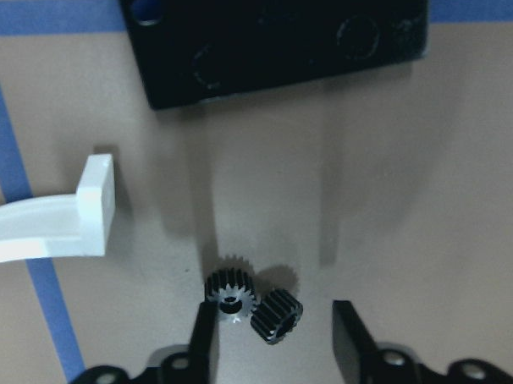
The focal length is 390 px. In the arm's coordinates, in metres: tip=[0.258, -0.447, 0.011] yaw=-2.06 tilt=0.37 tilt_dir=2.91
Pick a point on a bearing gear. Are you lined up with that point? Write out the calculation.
Bearing gear: pixel (231, 288)
Spot straight below the gripper: (271, 308)
Offset right in the picture ≈ -0.017 m
Offset up in the picture ≈ 0.013 m
Picture right, in the arm's axes = (cos(yaw), sin(yaw)) = (cos(-2.06), sin(-2.06)) = (-0.470, -0.883)
Picture up, in the arm's axes = (-sin(yaw), cos(yaw)) = (0.883, -0.470)
Move = offset right × picture right + offset up × picture up = -0.017 × (-0.470, -0.883) + 0.013 × (0.883, -0.470) = (0.019, 0.009) m
Goal = tip + move = (0.258, -0.447) + (0.019, 0.009) = (0.277, -0.438) m
Distance to move = √(0.019² + 0.009²) = 0.021 m
Lined up (within 0.02 m)? 0.021 ≥ 0.02, so no
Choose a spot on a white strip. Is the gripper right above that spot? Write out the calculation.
White strip: pixel (65, 223)
Spot straight below the gripper: (271, 308)
Offset right in the picture ≈ -0.072 m
Offset up in the picture ≈ 0.054 m
Picture right, in the arm's axes = (cos(yaw), sin(yaw)) = (cos(-2.06), sin(-2.06)) = (-0.470, -0.883)
Picture up, in the arm's axes = (-sin(yaw), cos(yaw)) = (0.883, -0.470)
Move = offset right × picture right + offset up × picture up = -0.072 × (-0.470, -0.883) + 0.054 × (0.883, -0.470) = (0.082, 0.038) m
Goal = tip + move = (0.258, -0.447) + (0.082, 0.038) = (0.340, -0.409) m
Distance to move = √(0.082² + 0.038²) = 0.090 m
Lined up (within 0.02 m)? 0.090 ≥ 0.02, so no
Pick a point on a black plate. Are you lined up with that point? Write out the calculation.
Black plate: pixel (276, 37)
Spot straight below the gripper: (271, 308)
Offset right in the picture ≈ -0.002 m
Offset up in the picture ≈ 0.110 m
Picture right, in the arm's axes = (cos(yaw), sin(yaw)) = (cos(-2.06), sin(-2.06)) = (-0.470, -0.883)
Picture up, in the arm's axes = (-sin(yaw), cos(yaw)) = (0.883, -0.470)
Move = offset right × picture right + offset up × picture up = -0.002 × (-0.470, -0.883) + 0.110 × (0.883, -0.470) = (0.098, -0.050) m
Goal = tip + move = (0.258, -0.447) + (0.098, -0.050) = (0.356, -0.497) m
Distance to move = √(0.098² + (-0.050)²) = 0.110 m
Lined up (within 0.02 m)? 0.110 ≥ 0.02, so no
